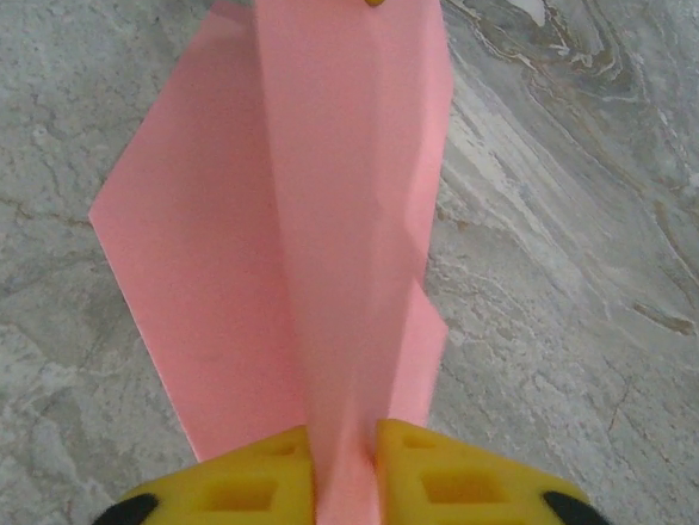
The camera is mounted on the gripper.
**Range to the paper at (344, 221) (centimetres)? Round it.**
~12 centimetres

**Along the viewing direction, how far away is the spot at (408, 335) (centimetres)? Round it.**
~13 centimetres

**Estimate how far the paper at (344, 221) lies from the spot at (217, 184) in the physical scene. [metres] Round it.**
~0.04 metres

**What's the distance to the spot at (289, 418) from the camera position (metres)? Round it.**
~0.11 metres

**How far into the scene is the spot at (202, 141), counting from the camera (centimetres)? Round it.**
~14 centimetres

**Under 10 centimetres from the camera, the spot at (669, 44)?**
No

